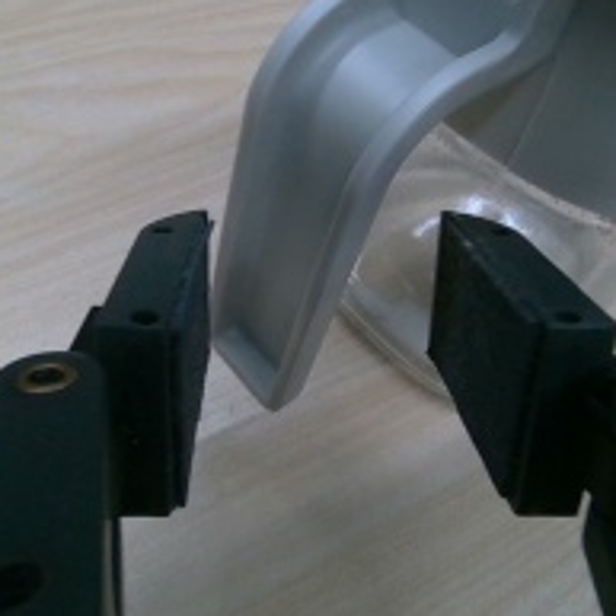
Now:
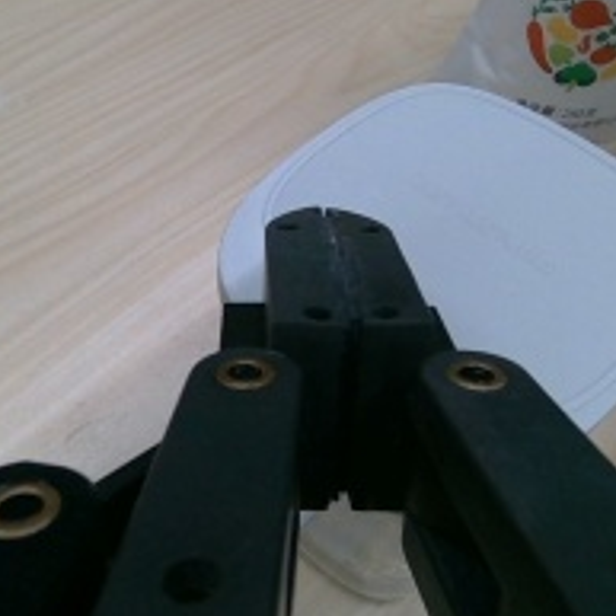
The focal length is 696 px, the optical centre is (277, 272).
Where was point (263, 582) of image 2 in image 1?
on the gripper
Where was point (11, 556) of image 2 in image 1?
on the gripper
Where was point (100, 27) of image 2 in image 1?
out of view
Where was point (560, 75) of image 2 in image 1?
out of view
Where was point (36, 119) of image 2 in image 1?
out of view
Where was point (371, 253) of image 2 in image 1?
on the gripper
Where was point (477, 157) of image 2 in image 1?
out of view
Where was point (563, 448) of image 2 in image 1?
on the gripper
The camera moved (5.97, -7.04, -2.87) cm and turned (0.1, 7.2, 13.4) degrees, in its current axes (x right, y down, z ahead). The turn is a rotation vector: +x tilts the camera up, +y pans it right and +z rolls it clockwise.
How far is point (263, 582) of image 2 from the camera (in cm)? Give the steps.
Same point in image 1: it moves with the camera, so can't triangulate
Depth ≈ 5.0 cm
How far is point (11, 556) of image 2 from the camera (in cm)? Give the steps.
Same point in image 1: it moves with the camera, so can't triangulate
Depth ≈ 5.5 cm
